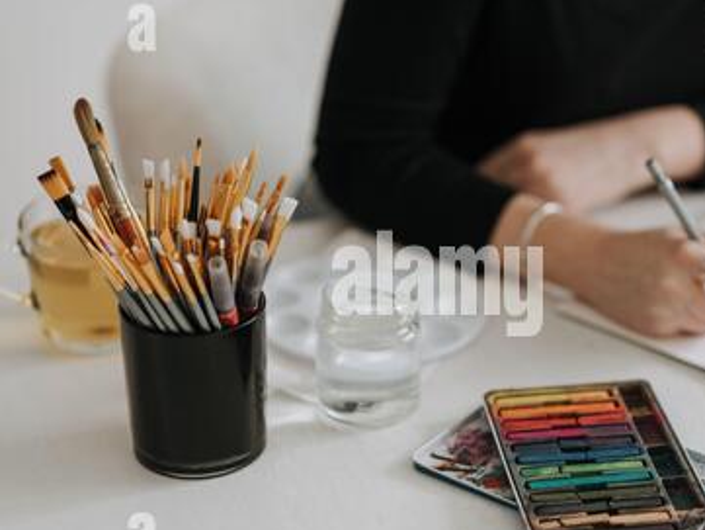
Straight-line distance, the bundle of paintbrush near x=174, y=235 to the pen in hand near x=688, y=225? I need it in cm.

Approx. 44.4 cm

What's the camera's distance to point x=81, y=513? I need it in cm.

Approx. 118.7 cm

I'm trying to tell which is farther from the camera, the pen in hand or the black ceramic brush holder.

The pen in hand

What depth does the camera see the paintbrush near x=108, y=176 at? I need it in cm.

Approx. 116.3 cm

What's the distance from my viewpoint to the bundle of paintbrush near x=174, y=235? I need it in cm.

Approx. 118.2 cm

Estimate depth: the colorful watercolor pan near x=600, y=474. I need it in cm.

Approx. 120.2 cm

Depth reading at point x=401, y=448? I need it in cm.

Approx. 126.5 cm

